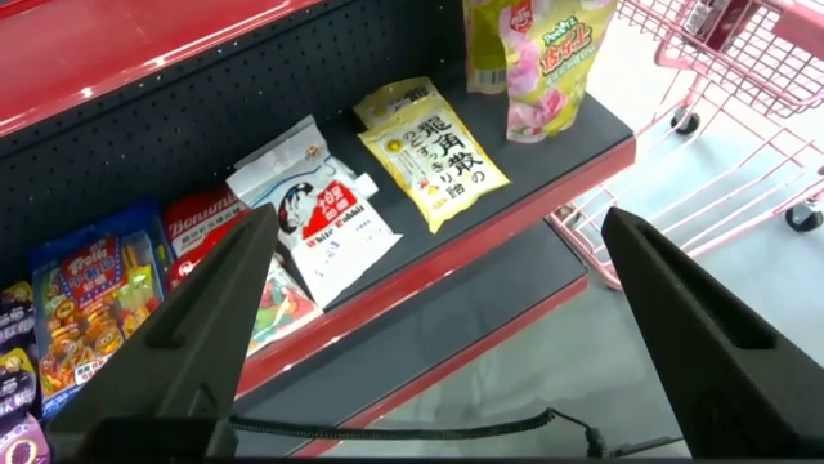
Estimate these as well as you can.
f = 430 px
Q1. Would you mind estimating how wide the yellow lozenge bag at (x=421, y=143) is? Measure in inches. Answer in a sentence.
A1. The yellow lozenge bag at (x=421, y=143) has a width of 5.1 in.

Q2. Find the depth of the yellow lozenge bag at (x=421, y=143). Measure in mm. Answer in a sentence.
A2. The yellow lozenge bag at (x=421, y=143) appears at a camera distance of 610 mm.

